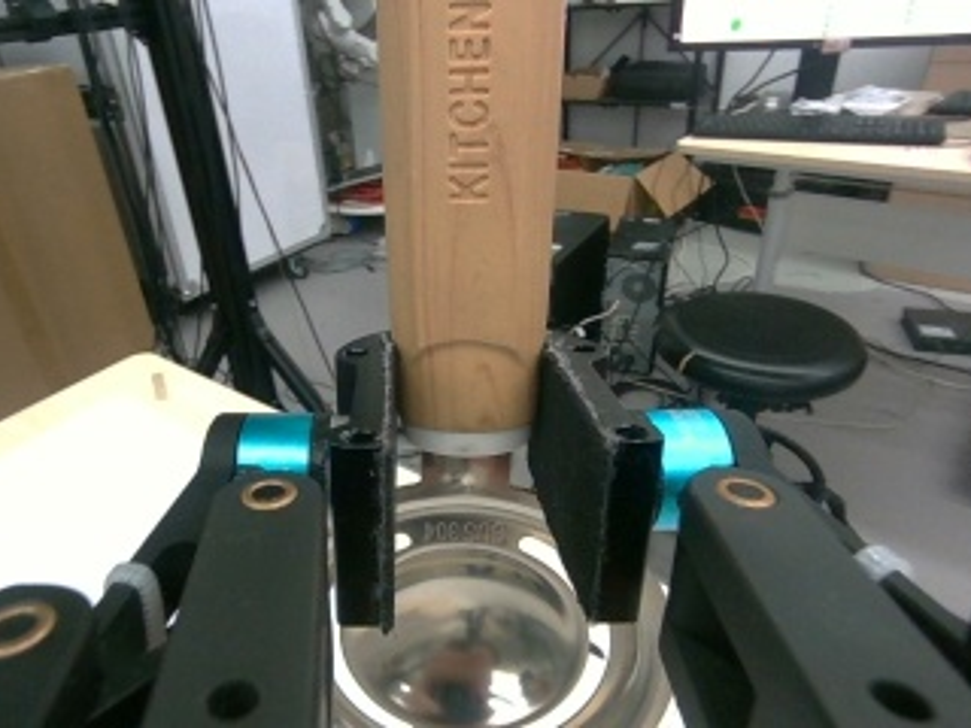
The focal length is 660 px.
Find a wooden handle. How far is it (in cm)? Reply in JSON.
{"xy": [471, 53], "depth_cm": 8.7}
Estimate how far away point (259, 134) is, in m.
2.348
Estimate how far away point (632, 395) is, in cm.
170.5
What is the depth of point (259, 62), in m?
2.281
